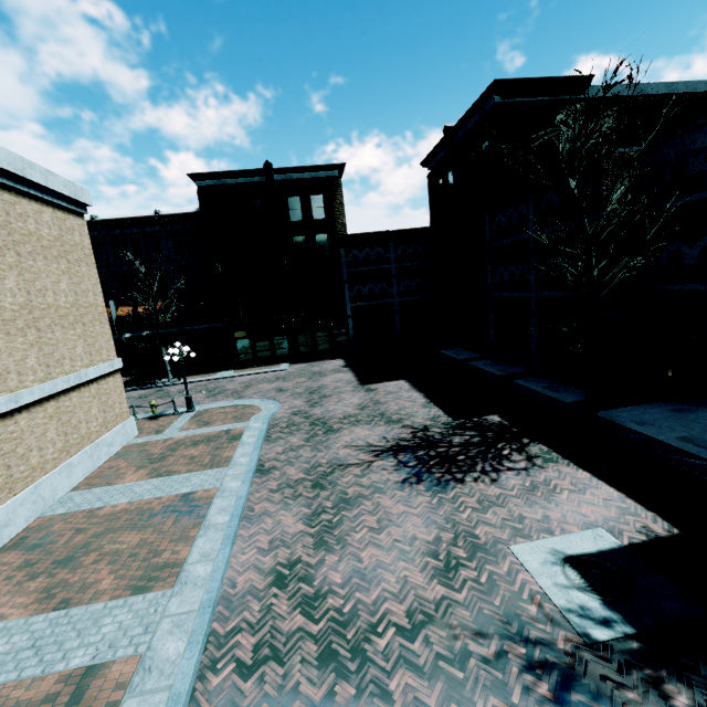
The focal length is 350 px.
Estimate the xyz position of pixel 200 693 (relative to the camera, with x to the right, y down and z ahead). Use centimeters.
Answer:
(-218, 485, 504)

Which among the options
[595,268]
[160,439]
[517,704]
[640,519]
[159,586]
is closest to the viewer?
[517,704]

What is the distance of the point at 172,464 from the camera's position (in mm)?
12406

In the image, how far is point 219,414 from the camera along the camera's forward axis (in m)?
17.4

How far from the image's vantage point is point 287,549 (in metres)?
7.73

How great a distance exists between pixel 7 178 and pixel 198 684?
45.5 ft

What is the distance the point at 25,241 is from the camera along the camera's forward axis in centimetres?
1102

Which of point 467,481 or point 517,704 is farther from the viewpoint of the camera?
point 467,481

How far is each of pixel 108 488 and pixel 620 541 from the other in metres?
13.6

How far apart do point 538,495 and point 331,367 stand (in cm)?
1899

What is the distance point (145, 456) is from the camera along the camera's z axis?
13359 mm

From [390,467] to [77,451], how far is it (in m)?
10.6

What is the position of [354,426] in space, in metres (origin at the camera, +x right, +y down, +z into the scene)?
(0.02, 2.97, 14.30)

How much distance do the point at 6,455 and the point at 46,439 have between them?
1475mm

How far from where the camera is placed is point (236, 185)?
27.1 m

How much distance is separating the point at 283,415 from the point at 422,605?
11.6 m

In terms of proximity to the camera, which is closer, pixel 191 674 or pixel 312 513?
pixel 191 674

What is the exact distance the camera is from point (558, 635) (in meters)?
5.28

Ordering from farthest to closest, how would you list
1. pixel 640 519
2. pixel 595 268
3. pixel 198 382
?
pixel 198 382 → pixel 595 268 → pixel 640 519

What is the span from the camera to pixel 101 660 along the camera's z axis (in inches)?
218

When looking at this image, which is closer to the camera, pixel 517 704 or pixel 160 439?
pixel 517 704

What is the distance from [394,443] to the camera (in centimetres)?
1238

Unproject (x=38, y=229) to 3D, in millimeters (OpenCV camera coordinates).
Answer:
(-10358, -4081, 11609)
